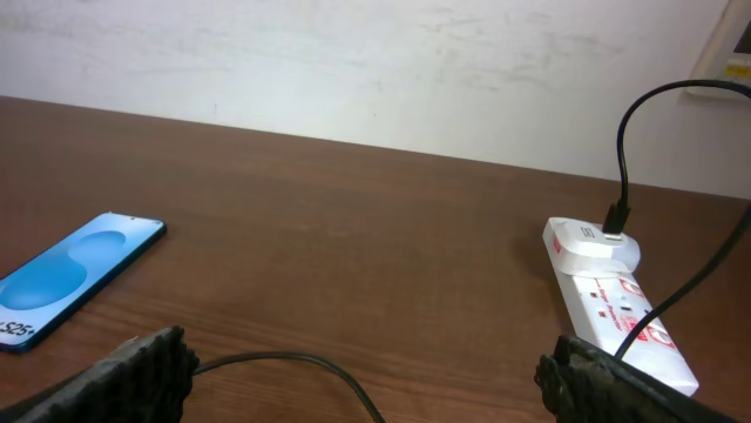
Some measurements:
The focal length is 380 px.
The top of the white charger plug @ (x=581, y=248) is 2.3 in above the table.
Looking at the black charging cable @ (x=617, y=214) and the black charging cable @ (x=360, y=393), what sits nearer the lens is the black charging cable @ (x=360, y=393).
